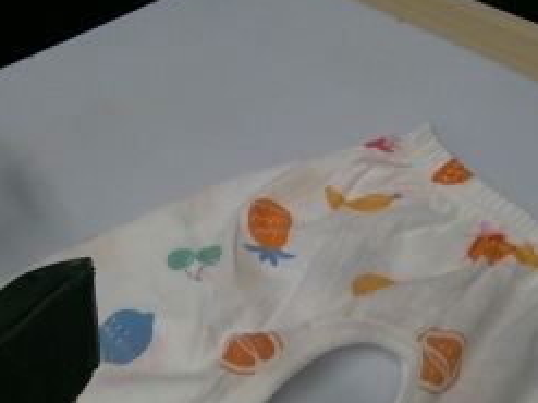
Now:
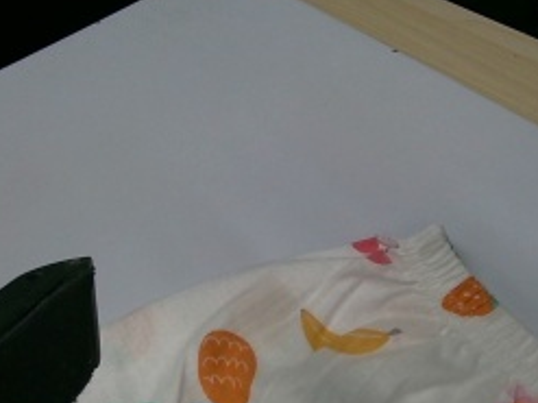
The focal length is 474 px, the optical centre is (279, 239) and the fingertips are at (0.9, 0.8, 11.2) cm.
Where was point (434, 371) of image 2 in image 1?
[424, 217]
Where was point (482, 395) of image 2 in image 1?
[459, 229]
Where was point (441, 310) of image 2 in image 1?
[431, 182]
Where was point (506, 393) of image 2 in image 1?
[476, 227]
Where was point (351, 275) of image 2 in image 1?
[364, 161]
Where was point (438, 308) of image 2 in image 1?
[429, 181]
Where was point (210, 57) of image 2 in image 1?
[251, 25]
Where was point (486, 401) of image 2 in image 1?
[462, 232]
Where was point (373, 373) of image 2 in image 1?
[379, 220]
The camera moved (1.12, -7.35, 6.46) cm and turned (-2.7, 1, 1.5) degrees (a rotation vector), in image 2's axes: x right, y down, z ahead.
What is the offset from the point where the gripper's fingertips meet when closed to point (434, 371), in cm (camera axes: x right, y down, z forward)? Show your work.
In image 1: (424, 217)
Lens distortion: small
Without the rotation = (424, 217) rotated by (2.7, -1, -1.5) degrees = (415, 191)
Parallax in y = 191 - 371 = -180 px
Pixels from centre = 191 - 239 = -48 px
Depth = (focal length * move down - pixels from centre * move ahead) / parallax = (474 * (-7.35) - (-48) * 6.46) / (-180) = (-3483.9 - (-310.08)) / (-180) = -3173.82 / (-180) = 17.6 cm
Right of the camera = (x - centre x) * depth / focal length = (434 - 279) * 17.6 / 474 = 5.8 cm
Down from the camera = (y - centre y) * depth / focal length = (371 - 239) * 17.6 / 474 = 4.9 cm
Offset = (right, down, depth) - fingertips = (5.8, 4.9, 17.6) - (0.9, 0.8, 11.2) = (4.9, 4.1, 6.4) cm
Would the fingertips close on that exact spot? no
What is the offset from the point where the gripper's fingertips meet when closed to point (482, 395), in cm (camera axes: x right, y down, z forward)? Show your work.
In image 1: (459, 229)
Lens distortion: small
Without the rotation = (459, 229) rotated by (2.7, -1, -1.5) degrees = (449, 202)
Parallax in y = 202 - 395 = -193 px
Pixels from centre = 202 - 239 = -37 px
Depth = (focal length * move down - pixels from centre * move ahead) / parallax = (474 * (-7.35) - (-37) * 6.46) / (-193) = (-3483.9 - (-239.02)) / (-193) = -3244.88 / (-193) = 16.8 cm
Right of the camera = (x - centre x) * depth / focal length = (482 - 279) * 16.8 / 474 = 7.2 cm
Down from the camera = (y - centre y) * depth / focal length = (395 - 239) * 16.8 / 474 = 5.5 cm
Offset = (right, down, depth) - fingertips = (7.2, 5.5, 16.8) - (0.9, 0.8, 11.2) = (6.3, 4.7, 5.6) cm
Would the fingertips close on that exact spot? no
